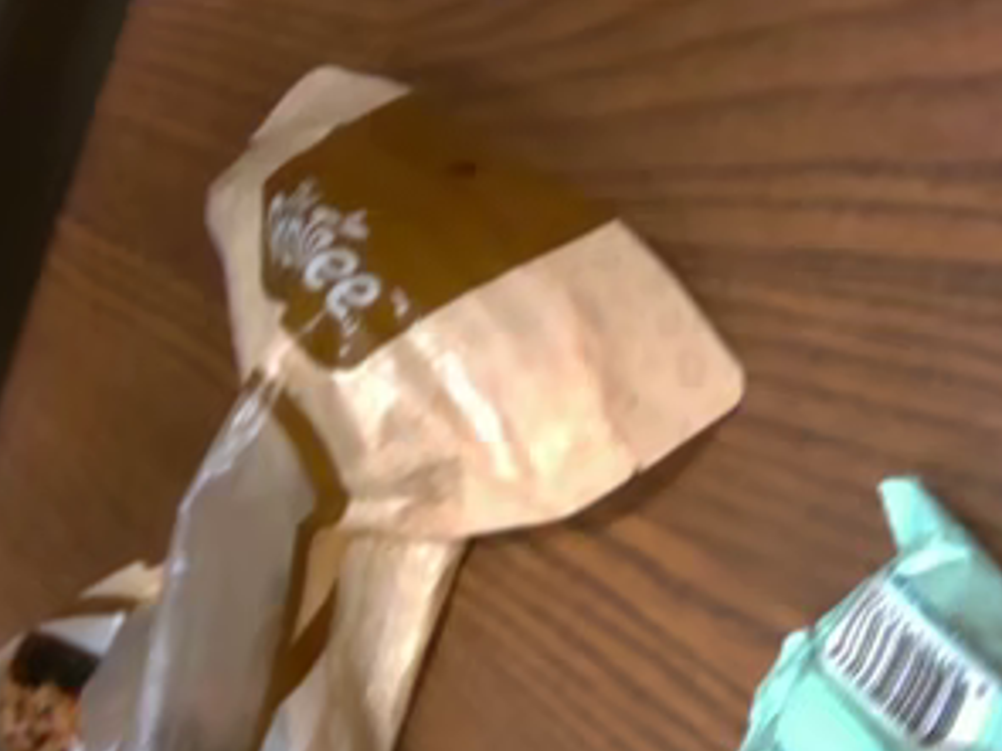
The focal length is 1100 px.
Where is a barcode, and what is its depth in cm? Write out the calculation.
Location: (898, 664)
Edge pixels: (845, 615), (957, 714)
Span in pixels = sqrt((957 - 845)**2 + (714 - 615)**2) = 149 px
True span ~ 2.2 cm
Depth = focal length * true span / span in pixels = 1100 * 2.2 / 149 = 16.2 cm
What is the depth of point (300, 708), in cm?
23.3
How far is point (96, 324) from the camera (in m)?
0.371
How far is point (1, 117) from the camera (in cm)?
36.6
